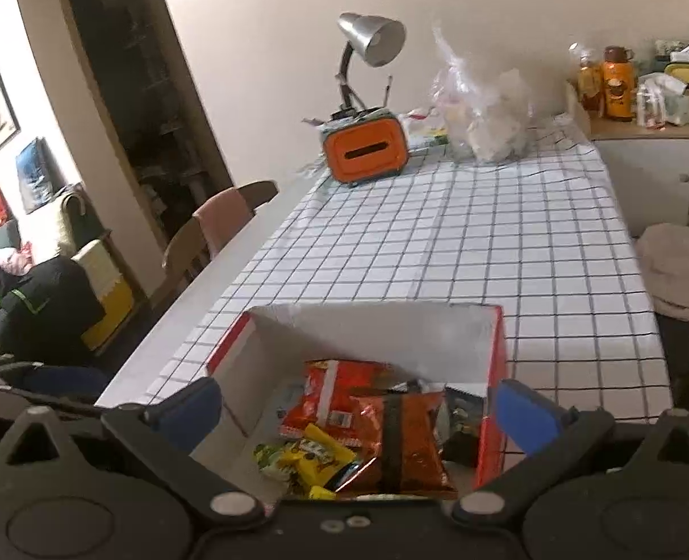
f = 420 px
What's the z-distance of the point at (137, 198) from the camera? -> 91.2 in.
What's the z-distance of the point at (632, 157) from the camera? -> 31.4 in.
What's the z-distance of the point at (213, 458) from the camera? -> 15.6 in.
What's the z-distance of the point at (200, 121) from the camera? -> 116.3 in.
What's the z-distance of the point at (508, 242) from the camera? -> 24.2 in.
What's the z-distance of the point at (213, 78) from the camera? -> 54.5 in.
